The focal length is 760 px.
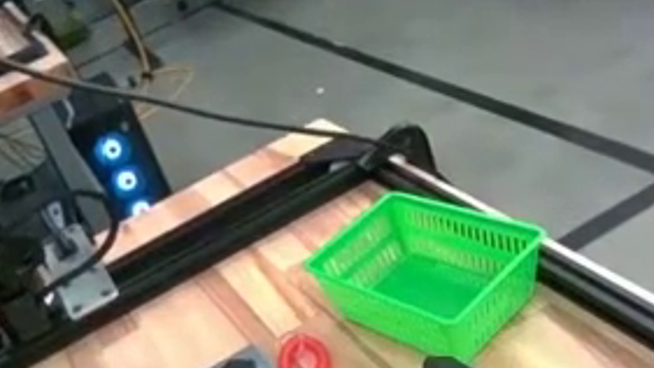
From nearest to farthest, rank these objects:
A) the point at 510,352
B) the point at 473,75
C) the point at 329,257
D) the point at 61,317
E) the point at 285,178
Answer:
1. the point at 510,352
2. the point at 329,257
3. the point at 61,317
4. the point at 285,178
5. the point at 473,75

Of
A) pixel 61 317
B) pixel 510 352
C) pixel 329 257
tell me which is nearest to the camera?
pixel 510 352

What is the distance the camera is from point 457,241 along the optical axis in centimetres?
60.9

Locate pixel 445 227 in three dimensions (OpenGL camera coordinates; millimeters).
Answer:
(94, -36, -614)

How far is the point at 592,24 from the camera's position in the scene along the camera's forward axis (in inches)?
119.73

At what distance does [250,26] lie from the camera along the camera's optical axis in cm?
447.5

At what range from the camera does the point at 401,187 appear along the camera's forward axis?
75.2cm

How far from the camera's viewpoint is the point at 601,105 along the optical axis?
2503mm

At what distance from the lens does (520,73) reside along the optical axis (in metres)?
2.87

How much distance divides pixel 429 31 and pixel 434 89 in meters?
0.61

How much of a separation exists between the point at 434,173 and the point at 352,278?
0.695 feet

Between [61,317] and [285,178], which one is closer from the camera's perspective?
[61,317]

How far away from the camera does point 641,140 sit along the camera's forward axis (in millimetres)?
2265

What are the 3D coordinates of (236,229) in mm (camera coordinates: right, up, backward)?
(-92, -47, -763)

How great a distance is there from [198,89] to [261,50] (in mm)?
426

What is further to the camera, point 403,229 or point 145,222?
point 145,222

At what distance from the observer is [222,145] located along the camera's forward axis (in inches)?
123.38

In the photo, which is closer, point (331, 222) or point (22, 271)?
point (22, 271)

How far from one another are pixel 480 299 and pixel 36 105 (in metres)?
1.21

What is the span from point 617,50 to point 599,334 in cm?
247.0

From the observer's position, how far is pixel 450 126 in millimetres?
2684

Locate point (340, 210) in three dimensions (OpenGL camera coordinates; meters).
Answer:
(0.013, -0.028, -0.755)

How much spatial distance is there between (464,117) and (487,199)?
546 millimetres
